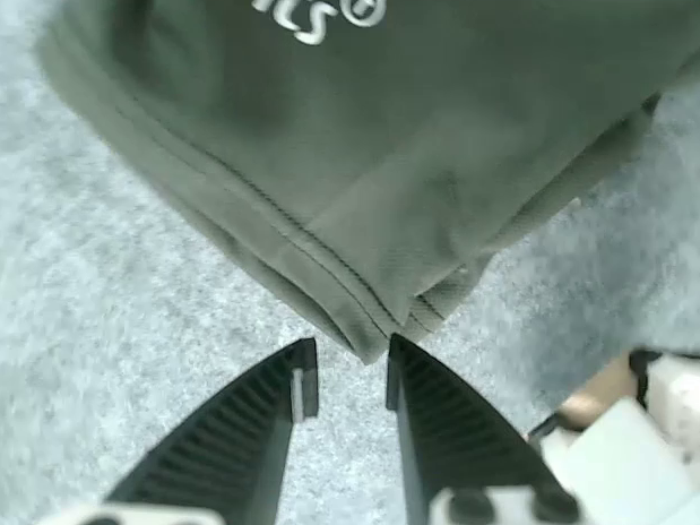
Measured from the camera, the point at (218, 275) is 0.18 meters away.
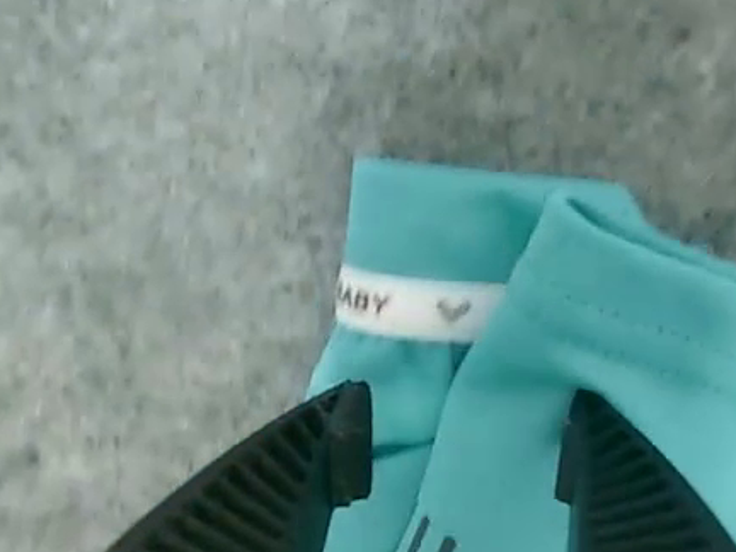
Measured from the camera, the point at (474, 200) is 0.13 meters away.
